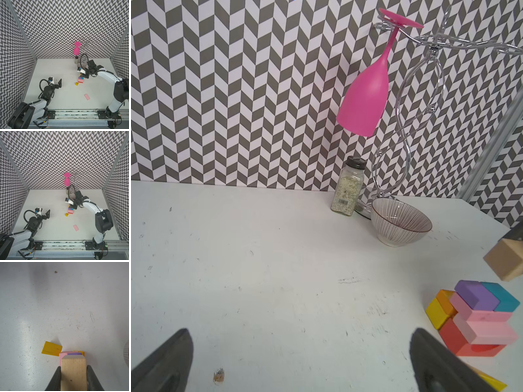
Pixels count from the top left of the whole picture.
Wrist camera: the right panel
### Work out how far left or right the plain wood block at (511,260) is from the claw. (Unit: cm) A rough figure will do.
It comes to 22 cm to the right.

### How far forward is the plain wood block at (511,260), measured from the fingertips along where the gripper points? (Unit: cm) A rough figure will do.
Something like 12 cm.

